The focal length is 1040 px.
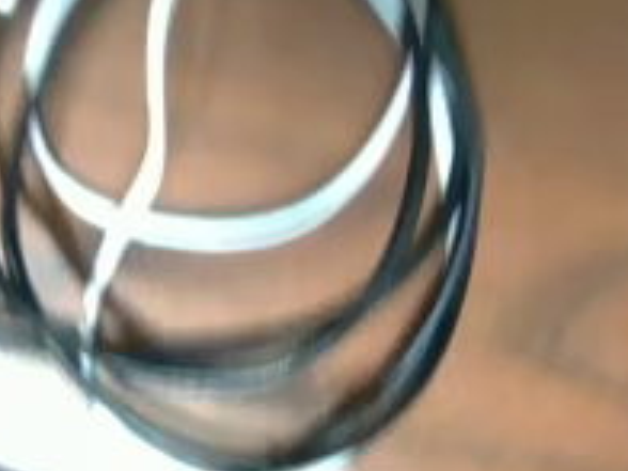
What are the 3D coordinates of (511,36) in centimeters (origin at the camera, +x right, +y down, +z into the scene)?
(5.2, -5.3, 27.8)

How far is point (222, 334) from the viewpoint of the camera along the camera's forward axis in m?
0.274

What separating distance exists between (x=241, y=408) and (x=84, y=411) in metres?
0.041

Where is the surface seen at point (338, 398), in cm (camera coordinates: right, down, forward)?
(0.6, 4.3, 27.9)

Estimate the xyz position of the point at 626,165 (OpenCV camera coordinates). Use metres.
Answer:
(0.084, -0.019, 0.285)

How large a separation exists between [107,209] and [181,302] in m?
0.031

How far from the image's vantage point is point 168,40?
0.266 metres

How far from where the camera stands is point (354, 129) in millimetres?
275

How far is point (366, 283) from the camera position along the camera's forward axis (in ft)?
0.912

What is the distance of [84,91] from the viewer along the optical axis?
264 millimetres

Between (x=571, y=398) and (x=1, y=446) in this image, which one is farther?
(x=571, y=398)

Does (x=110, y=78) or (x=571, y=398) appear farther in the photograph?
(x=571, y=398)

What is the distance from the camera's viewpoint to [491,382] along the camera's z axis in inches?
11.21

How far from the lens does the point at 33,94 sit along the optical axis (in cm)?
26.3

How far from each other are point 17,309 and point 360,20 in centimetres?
11.7

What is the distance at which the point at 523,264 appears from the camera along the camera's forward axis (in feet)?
0.930

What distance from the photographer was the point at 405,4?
0.274 meters

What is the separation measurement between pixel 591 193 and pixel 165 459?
0.134 meters

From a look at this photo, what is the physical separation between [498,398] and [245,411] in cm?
6.9

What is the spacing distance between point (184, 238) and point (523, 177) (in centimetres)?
9.2
